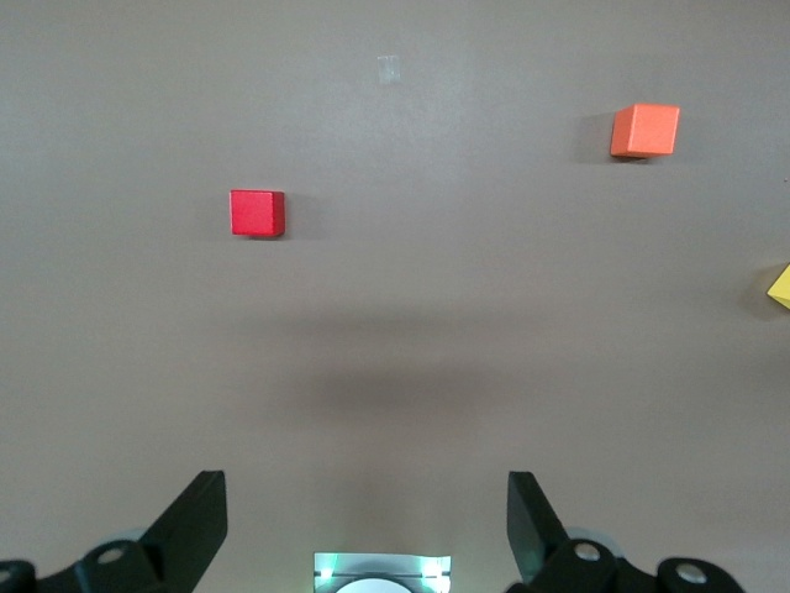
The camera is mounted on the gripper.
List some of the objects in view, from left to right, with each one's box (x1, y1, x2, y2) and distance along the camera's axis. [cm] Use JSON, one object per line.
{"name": "red cube", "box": [230, 189, 285, 237], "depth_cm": 52.8}
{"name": "orange cube", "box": [611, 104, 680, 158], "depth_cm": 51.5}

